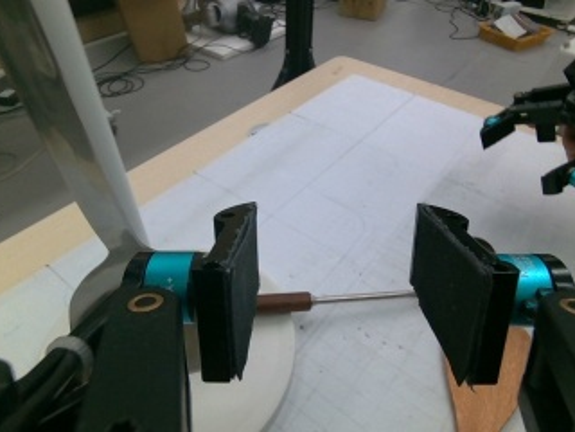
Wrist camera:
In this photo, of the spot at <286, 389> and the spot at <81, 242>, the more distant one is the spot at <81, 242>.
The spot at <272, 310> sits 34 cm from the camera.
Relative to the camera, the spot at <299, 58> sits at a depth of 153 cm.
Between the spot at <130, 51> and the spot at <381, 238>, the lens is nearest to the spot at <381, 238>.
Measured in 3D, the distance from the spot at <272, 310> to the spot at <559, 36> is 341 cm.
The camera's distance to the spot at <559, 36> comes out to 274 cm.
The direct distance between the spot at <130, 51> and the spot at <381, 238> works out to 242 cm.
